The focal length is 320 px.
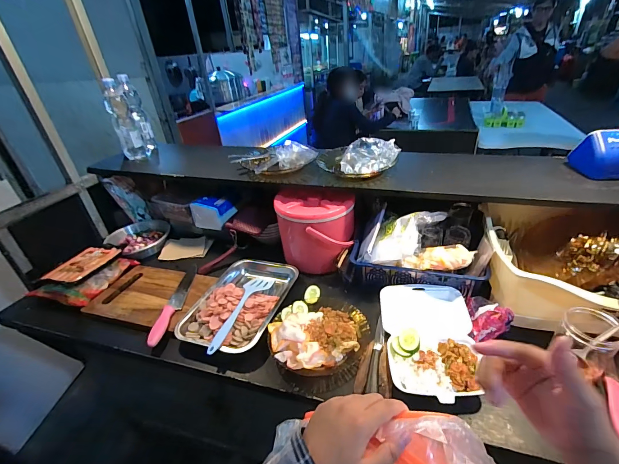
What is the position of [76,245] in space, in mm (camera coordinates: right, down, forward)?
(-699, 42, 1017)

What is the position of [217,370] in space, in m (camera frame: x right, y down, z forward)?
(-0.192, 0.295, 0.685)

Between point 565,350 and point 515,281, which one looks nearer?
point 565,350

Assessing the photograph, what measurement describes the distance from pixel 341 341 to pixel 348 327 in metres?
0.041

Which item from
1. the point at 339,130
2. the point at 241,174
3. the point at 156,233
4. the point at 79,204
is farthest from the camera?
the point at 339,130

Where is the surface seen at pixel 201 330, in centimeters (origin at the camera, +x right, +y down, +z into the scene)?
(-24.7, 22.9, 75.4)

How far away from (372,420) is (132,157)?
3.640 ft

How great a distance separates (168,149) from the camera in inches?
46.88

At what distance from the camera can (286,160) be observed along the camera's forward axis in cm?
92.1

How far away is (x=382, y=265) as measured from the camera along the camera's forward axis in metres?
0.784

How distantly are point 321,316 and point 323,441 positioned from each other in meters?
0.430

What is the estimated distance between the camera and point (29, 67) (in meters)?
1.797

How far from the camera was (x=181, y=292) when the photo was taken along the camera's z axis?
88.0cm

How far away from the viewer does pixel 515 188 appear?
0.715 m

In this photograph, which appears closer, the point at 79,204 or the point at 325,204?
the point at 325,204

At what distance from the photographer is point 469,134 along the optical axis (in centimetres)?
224.2

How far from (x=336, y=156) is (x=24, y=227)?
0.854m

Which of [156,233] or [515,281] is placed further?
[156,233]

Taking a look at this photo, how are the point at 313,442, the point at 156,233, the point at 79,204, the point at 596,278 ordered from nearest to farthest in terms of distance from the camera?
the point at 313,442 → the point at 596,278 → the point at 79,204 → the point at 156,233

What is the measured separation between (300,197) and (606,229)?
0.719m

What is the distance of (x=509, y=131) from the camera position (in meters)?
2.427

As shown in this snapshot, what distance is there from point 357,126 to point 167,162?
187.3cm

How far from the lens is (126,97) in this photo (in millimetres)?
1064
